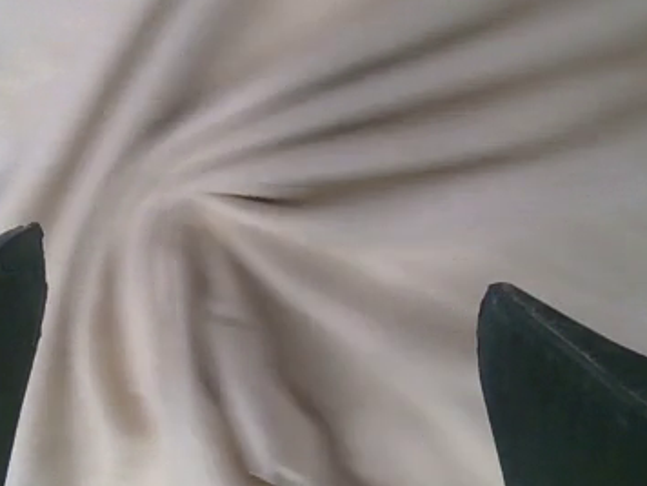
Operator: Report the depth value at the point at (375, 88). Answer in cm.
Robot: ~20.5 centimeters
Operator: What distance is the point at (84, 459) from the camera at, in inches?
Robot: ~11.2 inches
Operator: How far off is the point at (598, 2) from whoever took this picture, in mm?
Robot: ~180 millimeters
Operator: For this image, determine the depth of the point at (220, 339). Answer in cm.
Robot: ~24.5 centimeters
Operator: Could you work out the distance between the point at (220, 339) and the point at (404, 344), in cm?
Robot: ~5.9 centimeters
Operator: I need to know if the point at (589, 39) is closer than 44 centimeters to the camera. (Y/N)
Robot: Y
